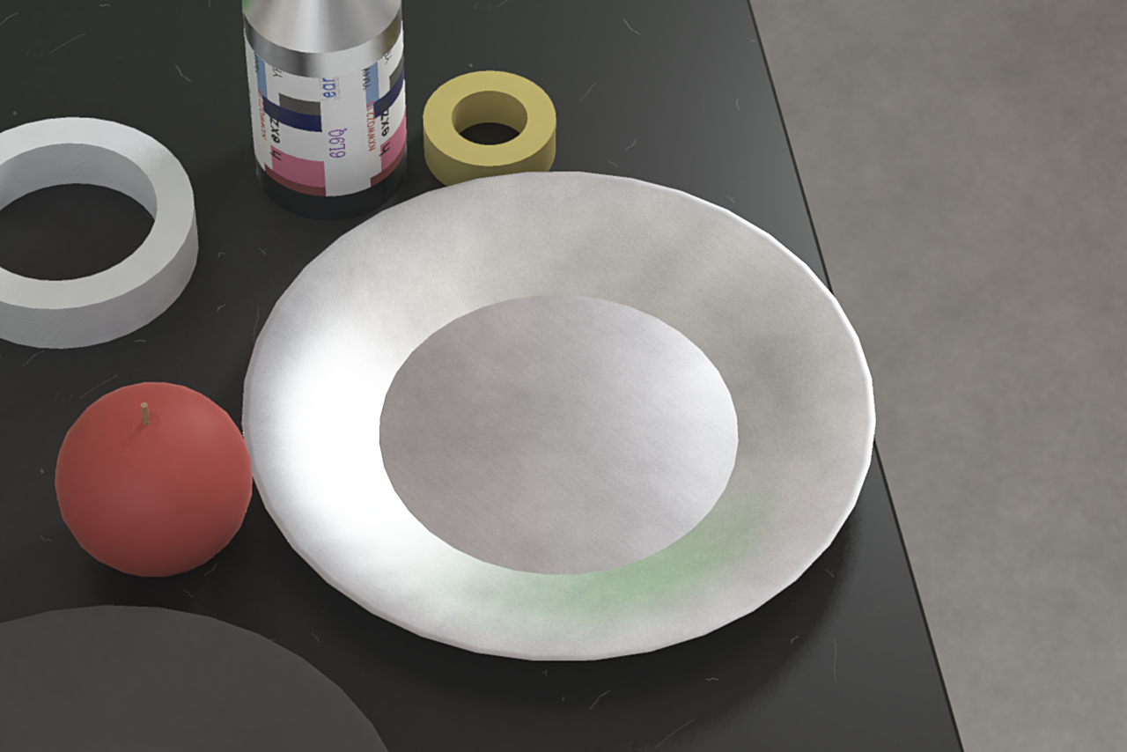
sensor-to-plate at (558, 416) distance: 1.28 m
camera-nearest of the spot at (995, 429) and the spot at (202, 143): the spot at (202, 143)
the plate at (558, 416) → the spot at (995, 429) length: 1.24 m
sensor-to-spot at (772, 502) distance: 1.25 m
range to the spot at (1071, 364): 2.52 m
